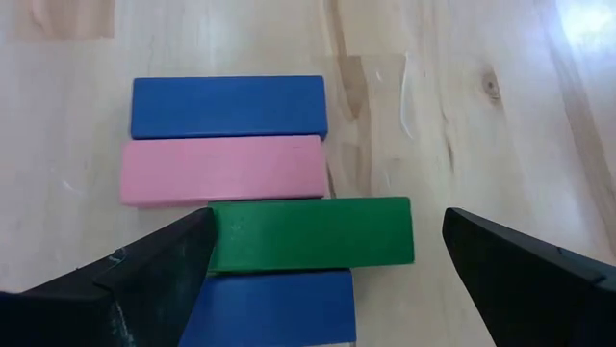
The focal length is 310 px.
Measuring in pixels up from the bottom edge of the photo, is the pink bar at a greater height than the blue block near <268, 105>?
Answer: no
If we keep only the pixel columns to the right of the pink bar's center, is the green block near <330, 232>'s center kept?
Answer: yes
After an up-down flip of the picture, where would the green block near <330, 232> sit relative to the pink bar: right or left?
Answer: right
